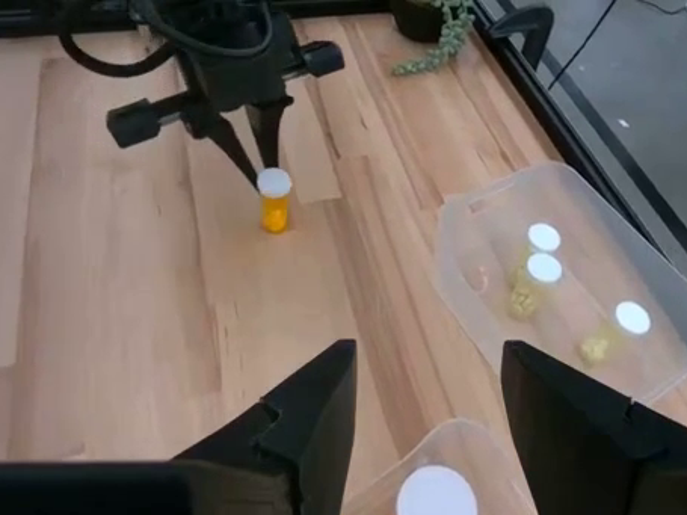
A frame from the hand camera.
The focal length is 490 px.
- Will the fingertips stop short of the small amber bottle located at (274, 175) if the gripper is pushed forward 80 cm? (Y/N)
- N.
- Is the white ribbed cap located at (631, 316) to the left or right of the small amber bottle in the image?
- Right.
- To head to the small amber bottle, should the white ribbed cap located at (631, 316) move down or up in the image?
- Up.
